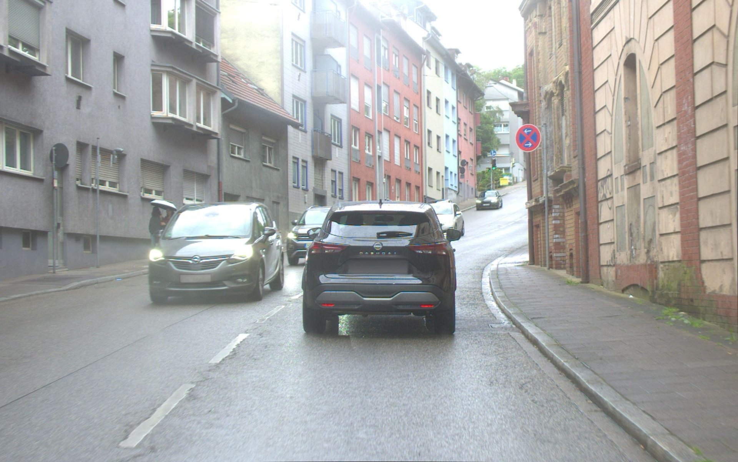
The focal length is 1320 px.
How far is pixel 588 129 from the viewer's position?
24.5 metres

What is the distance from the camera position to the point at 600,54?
2281 cm

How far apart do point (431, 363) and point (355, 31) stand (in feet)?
171

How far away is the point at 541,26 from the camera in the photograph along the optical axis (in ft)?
100

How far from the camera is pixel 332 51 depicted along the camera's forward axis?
64.3m

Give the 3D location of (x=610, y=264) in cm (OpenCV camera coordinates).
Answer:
(414, 64, 2238)

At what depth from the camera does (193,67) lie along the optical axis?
44.2 meters

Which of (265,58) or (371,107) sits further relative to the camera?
(371,107)

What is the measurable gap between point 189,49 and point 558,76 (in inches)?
703

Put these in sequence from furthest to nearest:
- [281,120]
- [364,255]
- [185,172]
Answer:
[281,120], [185,172], [364,255]

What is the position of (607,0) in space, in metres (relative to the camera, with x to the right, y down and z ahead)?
(4.00, -3.72, 21.84)

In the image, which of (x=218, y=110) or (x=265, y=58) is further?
(x=265, y=58)

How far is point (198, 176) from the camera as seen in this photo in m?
45.1

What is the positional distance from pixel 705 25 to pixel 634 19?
4.44 m

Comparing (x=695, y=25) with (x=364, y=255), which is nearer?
(x=364, y=255)

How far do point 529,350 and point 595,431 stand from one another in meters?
4.77

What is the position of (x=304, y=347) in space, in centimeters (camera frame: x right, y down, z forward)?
(-69, 134, 1460)

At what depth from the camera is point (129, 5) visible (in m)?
38.3

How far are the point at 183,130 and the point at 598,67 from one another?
2274 cm

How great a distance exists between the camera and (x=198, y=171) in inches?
1772

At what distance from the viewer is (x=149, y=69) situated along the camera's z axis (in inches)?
1570

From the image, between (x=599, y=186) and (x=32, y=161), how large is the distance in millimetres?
14586

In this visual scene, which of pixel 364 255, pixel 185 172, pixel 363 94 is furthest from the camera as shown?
pixel 363 94
